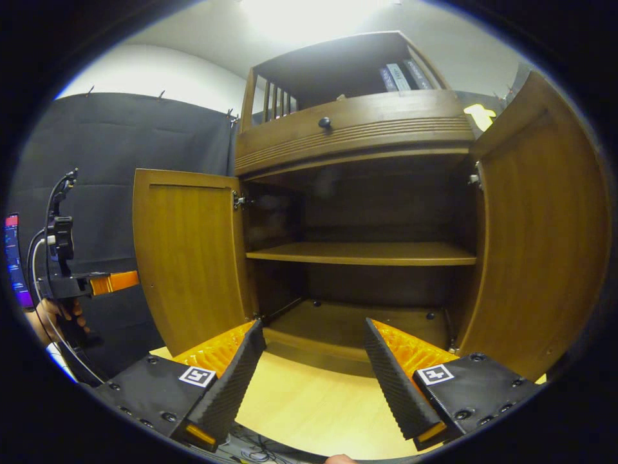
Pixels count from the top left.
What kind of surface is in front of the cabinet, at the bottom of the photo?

A pale, wood-coloured surface

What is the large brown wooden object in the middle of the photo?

It is a wooden cabinet with two doors and a drawer.

Between the point at <445, 313> and the point at <360, 274>, which is at greater depth? Reply in plain English.

Farther: the point at <360, 274>

How far away from the viewer does the point at <199, 372> sit? Reply in plain English.

Its depth is about 60 mm.

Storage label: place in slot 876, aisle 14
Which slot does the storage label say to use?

Slot 876

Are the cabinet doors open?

Yes, both are open.

